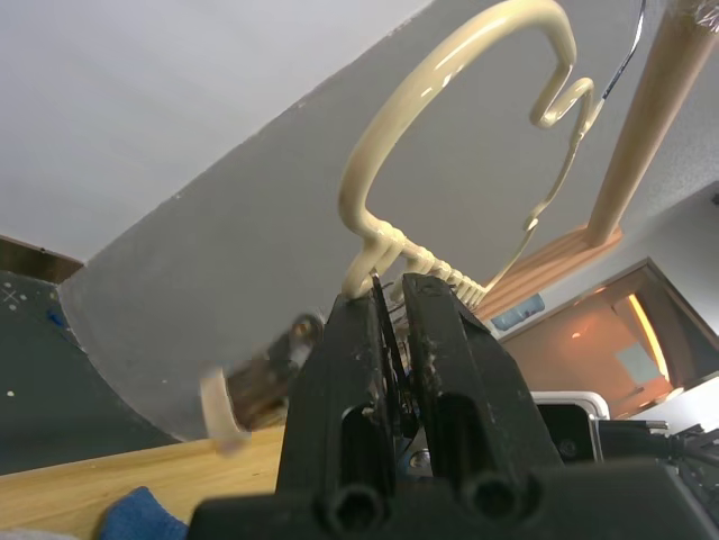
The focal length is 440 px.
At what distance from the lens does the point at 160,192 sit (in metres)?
1.070

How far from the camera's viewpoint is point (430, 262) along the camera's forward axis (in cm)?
10.6

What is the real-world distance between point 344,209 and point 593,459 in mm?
178

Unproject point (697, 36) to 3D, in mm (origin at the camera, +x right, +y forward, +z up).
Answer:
(170, 224, 118)

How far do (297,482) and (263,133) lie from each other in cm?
105.5

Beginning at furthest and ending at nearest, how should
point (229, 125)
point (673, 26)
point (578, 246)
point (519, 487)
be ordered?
point (229, 125) → point (578, 246) → point (673, 26) → point (519, 487)

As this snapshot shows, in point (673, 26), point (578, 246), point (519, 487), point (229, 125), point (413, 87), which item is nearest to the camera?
point (519, 487)

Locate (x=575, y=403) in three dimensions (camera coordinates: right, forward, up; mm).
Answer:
(98, 203, -61)

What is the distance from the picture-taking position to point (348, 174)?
78 millimetres

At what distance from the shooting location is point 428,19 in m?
0.985

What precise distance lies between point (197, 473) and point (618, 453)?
0.298 meters

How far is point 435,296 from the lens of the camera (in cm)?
8.5

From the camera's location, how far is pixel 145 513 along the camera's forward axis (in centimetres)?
28.9

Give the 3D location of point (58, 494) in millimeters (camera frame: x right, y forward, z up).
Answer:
(-174, 252, -129)

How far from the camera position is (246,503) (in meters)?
0.050

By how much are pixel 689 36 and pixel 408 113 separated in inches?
9.46

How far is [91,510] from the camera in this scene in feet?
0.866

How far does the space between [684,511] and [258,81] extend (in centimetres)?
103.1

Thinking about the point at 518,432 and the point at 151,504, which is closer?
the point at 518,432

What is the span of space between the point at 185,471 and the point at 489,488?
0.350 m

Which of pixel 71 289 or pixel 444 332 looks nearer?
pixel 444 332

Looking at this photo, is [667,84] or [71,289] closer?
[667,84]

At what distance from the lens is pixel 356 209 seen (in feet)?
0.273
